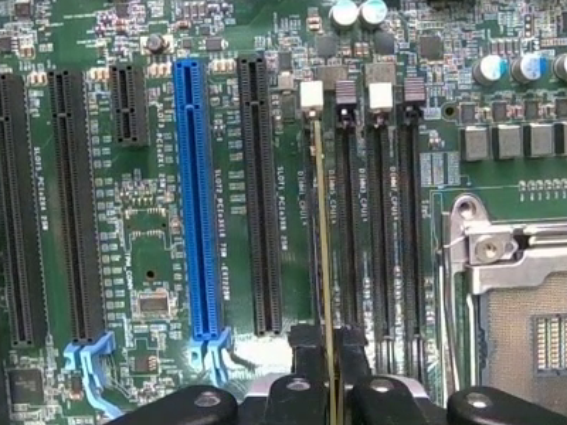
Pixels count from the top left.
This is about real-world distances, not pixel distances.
distance pixel [267, 104] to pixel [163, 50]: 4 centimeters
true distance pixel [484, 92] to pixel [404, 259]: 6 centimeters
estimated depth of pixel [267, 104]: 18 centimeters
range to pixel [196, 269]: 18 centimeters
distance pixel [196, 269] to pixel [180, 191]: 3 centimeters
distance camera to pixel [143, 74]: 18 centimeters
viewer distance to pixel [484, 92]: 18 centimeters
pixel [163, 50] depth: 18 centimeters
